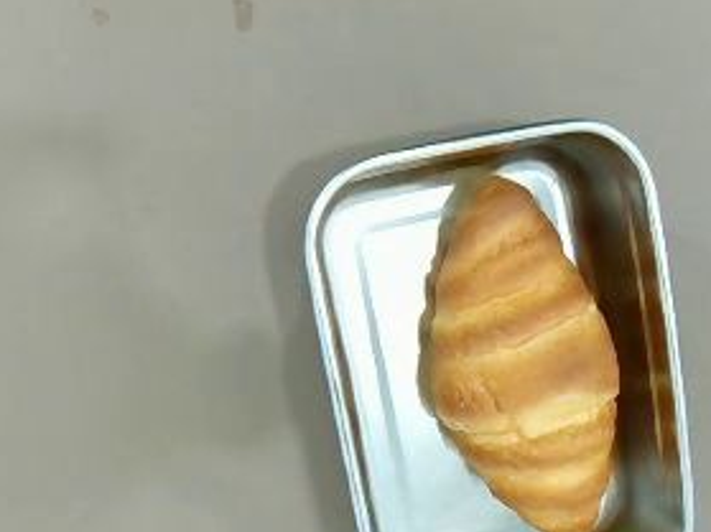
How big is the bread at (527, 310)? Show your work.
Real span ≈ 11.3 cm
Edge pixels: (509, 505), (537, 206)
Span in pixels = √((537 - 509)² + (505 - 206)²) = 300 px
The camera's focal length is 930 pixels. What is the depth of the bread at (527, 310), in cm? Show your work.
Distance = focal length × real span / span in pixels = 930 × 11.3 / 300 = 35.0 cm
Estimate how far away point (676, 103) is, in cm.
35.6
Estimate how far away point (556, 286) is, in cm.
32.3
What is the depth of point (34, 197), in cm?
34.4
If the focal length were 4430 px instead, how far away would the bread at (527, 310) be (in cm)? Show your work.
Distance = focal length × real span / span in pixels = 4430 × 11.3 / 300 = 166.9 cm
